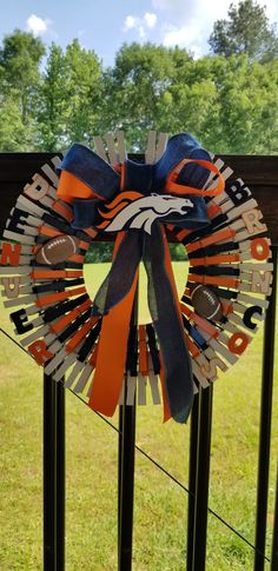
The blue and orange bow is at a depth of 1.3 m.
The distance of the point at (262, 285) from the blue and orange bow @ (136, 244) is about 0.2 m.
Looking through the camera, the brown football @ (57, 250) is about 1.3 m away.
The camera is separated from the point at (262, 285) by 1.3 m.
